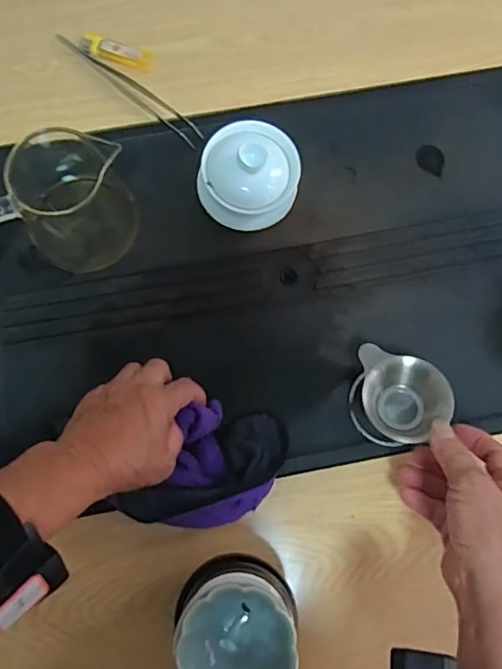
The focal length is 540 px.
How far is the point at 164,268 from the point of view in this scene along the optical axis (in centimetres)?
54.0

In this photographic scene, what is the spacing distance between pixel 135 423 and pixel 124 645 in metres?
0.202

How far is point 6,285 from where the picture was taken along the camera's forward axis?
520 millimetres

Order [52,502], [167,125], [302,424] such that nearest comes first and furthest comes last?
[52,502], [302,424], [167,125]

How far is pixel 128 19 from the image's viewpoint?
57.4cm

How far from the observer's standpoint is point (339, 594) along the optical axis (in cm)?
47.9

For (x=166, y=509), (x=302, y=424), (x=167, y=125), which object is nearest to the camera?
(x=166, y=509)

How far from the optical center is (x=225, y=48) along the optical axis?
0.580 meters

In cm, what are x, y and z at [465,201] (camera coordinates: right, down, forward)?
(22.2, -13.8, 56.3)

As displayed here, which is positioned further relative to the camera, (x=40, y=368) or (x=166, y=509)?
(x=40, y=368)

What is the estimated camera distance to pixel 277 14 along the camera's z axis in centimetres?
59.3

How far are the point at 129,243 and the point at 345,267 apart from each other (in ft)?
0.714

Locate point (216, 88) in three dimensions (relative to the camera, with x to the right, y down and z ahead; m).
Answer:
(-0.037, -0.264, 0.569)

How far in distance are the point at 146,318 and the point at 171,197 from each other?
12.4 cm

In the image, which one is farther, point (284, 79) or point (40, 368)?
point (284, 79)

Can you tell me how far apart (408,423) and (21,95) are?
0.510m

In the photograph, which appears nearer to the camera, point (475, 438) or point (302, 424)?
point (475, 438)

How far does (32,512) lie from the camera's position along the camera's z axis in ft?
1.112

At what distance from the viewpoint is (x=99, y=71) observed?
1.851ft

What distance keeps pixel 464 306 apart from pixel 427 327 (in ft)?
0.141

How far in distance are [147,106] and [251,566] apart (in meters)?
0.452

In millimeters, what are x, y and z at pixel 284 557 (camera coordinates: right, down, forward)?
(29, 196, 490)

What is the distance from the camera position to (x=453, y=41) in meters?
0.589
